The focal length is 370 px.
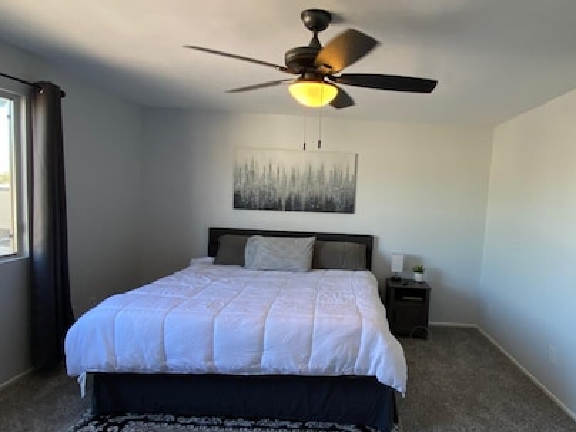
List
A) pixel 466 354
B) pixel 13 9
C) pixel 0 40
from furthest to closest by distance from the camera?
pixel 466 354 → pixel 0 40 → pixel 13 9

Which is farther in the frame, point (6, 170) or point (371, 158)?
point (371, 158)

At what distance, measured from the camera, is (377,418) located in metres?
2.21

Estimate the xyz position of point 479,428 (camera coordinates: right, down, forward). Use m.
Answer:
(1.26, 1.39, 2.17)

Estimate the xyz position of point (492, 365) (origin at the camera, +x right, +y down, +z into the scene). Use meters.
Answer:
(1.89, 1.38, 3.06)

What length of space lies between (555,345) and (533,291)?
1.71 feet

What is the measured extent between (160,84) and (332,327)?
2604 millimetres

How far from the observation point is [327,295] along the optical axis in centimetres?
281

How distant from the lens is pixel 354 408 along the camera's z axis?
7.37 ft

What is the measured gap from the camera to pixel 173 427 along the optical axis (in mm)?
2349

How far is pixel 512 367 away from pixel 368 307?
1.73 m

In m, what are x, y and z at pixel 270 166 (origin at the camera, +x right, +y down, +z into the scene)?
(-0.15, -0.56, 4.33)

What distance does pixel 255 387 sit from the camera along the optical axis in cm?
233

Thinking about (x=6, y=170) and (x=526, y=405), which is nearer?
(x=526, y=405)

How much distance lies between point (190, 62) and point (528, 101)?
2766 millimetres

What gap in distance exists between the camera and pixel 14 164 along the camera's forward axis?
2960mm

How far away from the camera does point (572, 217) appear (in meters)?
2.44

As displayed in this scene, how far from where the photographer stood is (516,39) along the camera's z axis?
188 centimetres

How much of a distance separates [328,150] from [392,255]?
1.42 m

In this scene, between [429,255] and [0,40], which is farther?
[429,255]

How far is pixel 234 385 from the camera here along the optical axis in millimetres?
2350

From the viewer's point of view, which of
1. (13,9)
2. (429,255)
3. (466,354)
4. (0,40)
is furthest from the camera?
(429,255)

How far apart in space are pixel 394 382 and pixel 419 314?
1854 millimetres
